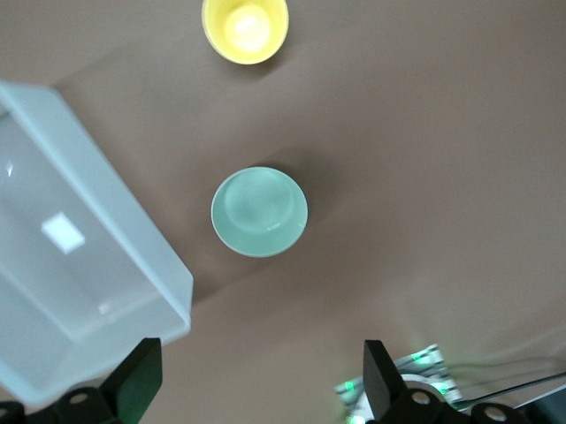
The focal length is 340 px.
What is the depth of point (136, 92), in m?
0.395
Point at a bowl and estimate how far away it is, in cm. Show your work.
Location: (260, 211)
Endpoints: (211, 212), (307, 212)
Apparent size = 307 − 211 = 96 px
True size ≈ 12.3 cm
Depth = focal length × true size / apparent size = 340 × 12.3 / 96 = 43.6 cm
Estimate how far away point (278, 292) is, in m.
0.514
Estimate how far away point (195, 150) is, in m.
0.427
